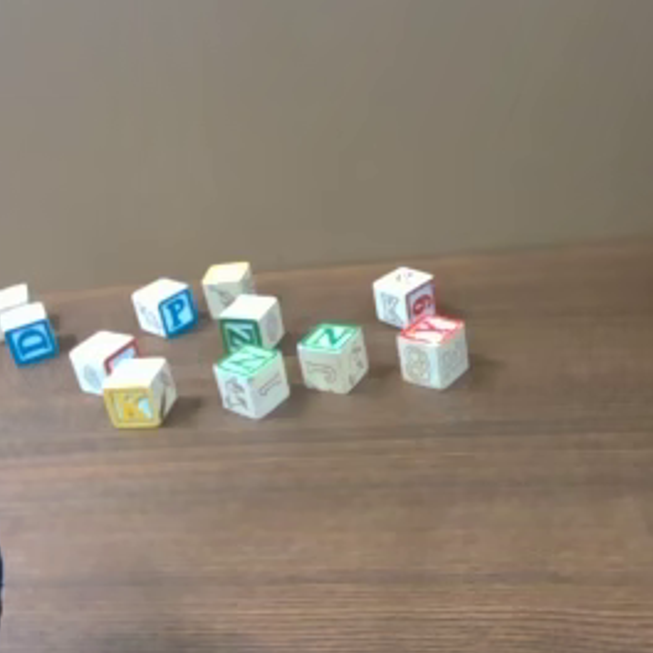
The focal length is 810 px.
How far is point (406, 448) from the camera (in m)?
0.42
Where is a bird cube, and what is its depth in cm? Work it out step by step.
Location: (251, 374)
Edge pixels: (252, 347), (252, 416)
Size in pixels = 416 - 347 = 69 px
True size ~ 4.0 cm
Distance from the camera = focal length * true size / size in pixels = 810 * 4.0 / 69 = 47.0 cm
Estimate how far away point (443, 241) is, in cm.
63.8
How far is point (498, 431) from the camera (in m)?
0.42
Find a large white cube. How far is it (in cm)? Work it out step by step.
Location: (251, 320)
Edge pixels: (222, 325), (280, 318)
Size in pixels = sqrt((280 - 222)**2 + (325 - 318)**2) = 58 px
True size ~ 3.8 cm
Distance from the camera = focal length * true size / size in pixels = 810 * 3.8 / 58 = 53.1 cm
